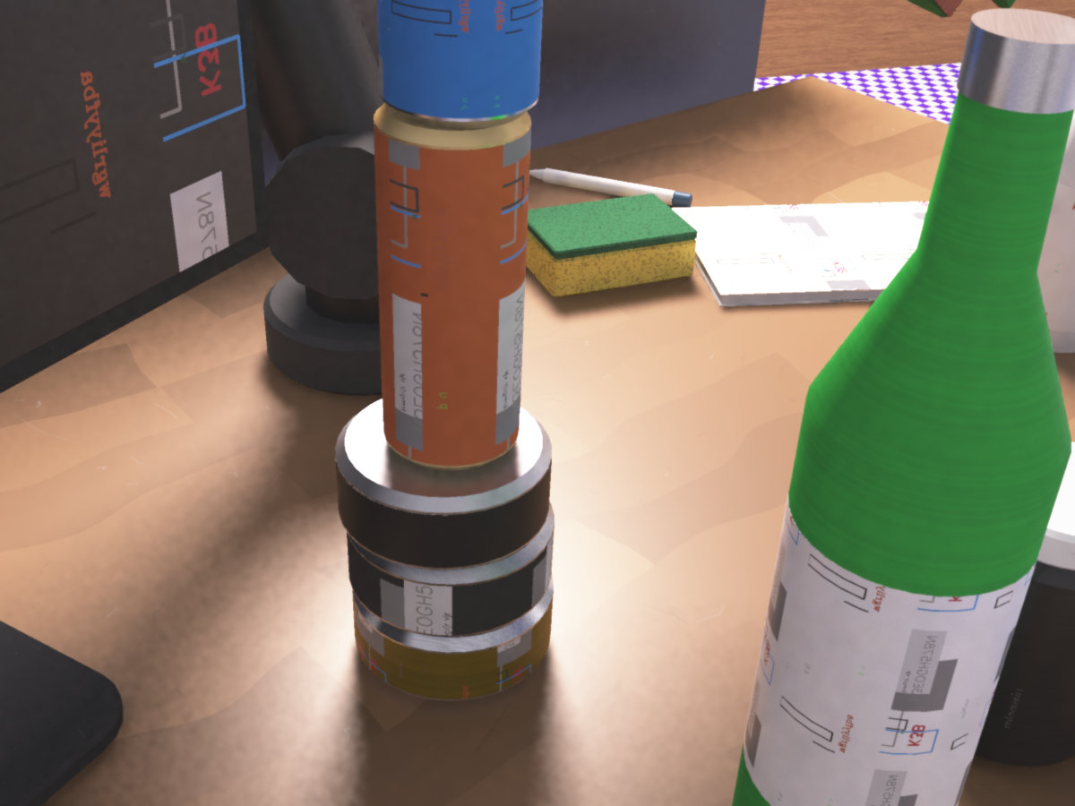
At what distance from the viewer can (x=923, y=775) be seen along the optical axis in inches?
15.83

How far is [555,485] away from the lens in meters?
0.651

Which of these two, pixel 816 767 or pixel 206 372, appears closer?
pixel 816 767

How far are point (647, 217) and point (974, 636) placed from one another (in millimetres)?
524

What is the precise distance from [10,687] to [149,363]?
26.9 cm

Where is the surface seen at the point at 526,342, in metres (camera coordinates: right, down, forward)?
(-0.007, -0.037, 0.774)

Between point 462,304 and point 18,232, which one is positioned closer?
point 462,304

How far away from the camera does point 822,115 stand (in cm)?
114.1

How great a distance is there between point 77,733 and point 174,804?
49mm

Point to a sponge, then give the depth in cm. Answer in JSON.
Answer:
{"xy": [608, 244], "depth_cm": 81.7}

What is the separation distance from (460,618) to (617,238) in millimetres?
391

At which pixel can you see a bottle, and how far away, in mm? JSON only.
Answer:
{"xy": [925, 467], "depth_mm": 342}

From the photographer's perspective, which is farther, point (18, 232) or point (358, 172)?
point (358, 172)

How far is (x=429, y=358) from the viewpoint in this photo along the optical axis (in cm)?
44.9

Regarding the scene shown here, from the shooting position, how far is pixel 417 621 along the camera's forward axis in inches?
19.50

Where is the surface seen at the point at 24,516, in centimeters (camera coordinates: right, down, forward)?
(-24.8, 5.5, 61.3)

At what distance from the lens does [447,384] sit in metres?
0.454

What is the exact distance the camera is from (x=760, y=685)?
0.428m

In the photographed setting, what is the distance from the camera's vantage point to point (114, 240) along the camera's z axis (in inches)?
20.68
